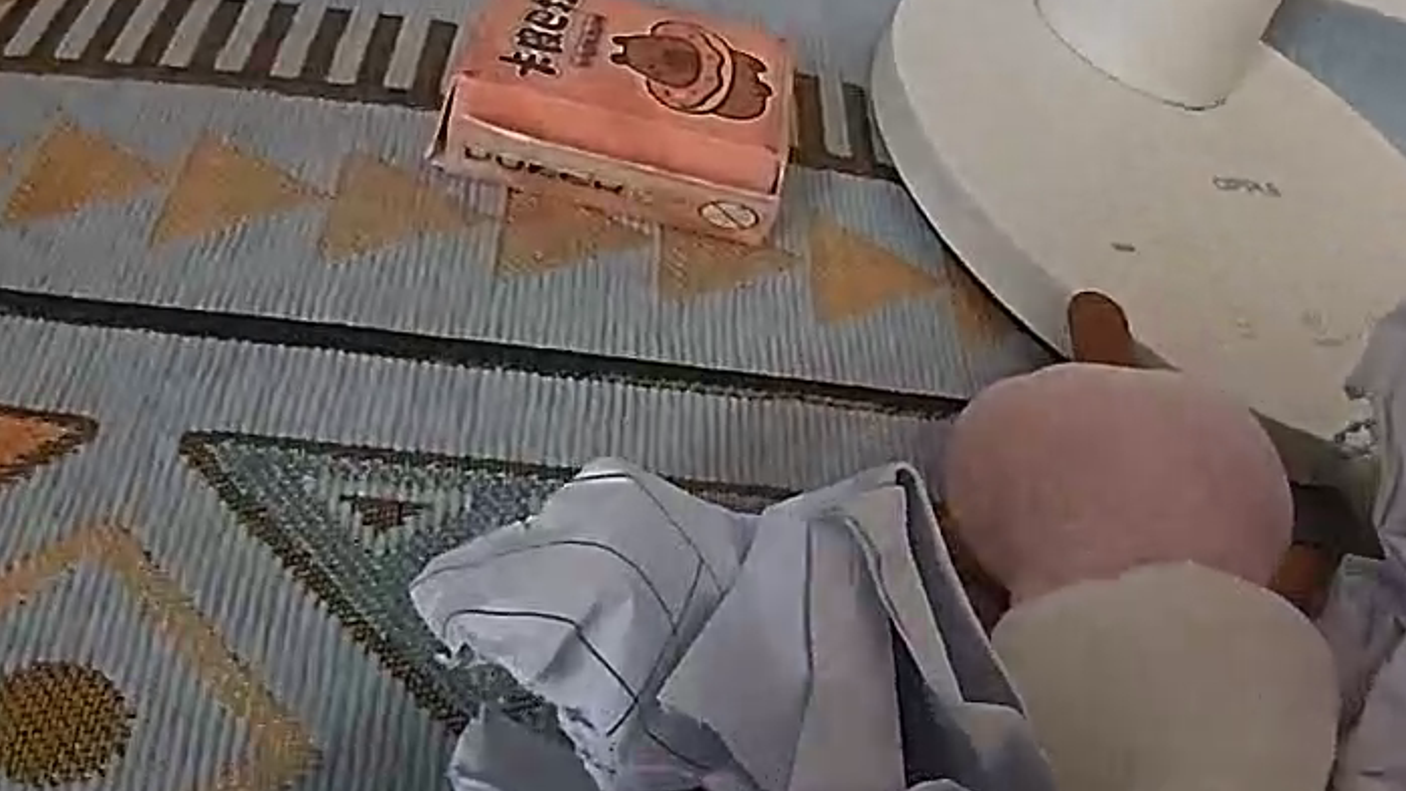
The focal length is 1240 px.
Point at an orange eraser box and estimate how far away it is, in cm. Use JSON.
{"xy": [617, 103], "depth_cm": 19.1}
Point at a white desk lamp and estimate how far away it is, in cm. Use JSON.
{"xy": [1098, 121], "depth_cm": 23.6}
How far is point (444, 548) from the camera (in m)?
0.157
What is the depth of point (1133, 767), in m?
0.133
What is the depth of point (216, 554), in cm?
14.8
